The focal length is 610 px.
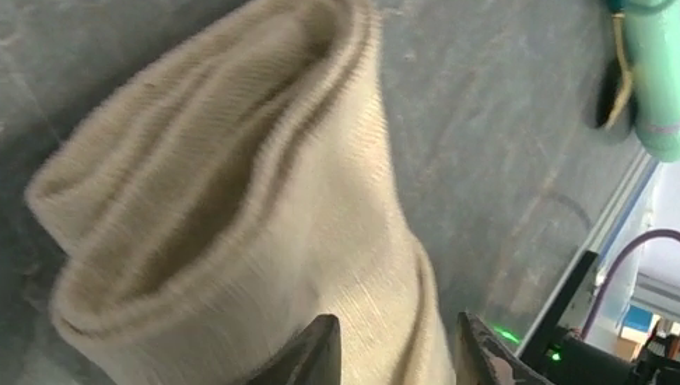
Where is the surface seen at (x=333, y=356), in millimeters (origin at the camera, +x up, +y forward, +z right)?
(-35, 128, -1)

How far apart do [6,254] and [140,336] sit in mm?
29

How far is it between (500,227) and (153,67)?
0.209 meters

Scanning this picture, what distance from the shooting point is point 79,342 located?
0.095 metres

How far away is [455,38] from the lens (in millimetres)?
200

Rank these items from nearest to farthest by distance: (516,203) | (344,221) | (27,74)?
(27,74) → (344,221) → (516,203)

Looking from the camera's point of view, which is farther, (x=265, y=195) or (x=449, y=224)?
(x=449, y=224)

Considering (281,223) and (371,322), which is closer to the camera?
(281,223)

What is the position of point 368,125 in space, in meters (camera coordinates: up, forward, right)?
(0.015, 0.138, 0.007)

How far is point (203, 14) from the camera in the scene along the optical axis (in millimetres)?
122

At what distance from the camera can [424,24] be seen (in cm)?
18.3

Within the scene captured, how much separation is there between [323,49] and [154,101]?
3.6 cm

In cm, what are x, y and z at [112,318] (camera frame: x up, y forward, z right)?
(-1.9, 9.5, -3.5)

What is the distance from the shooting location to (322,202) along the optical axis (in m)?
0.133

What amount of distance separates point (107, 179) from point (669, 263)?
0.733m

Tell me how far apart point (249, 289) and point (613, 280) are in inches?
22.53

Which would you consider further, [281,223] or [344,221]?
[344,221]

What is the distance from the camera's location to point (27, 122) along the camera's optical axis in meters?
0.103

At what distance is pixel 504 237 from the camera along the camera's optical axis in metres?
0.297

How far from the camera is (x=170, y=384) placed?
0.345 feet

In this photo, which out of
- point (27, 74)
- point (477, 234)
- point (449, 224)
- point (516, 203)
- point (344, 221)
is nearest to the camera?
point (27, 74)

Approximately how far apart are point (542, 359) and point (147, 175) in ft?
1.181

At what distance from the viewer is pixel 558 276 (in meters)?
0.411
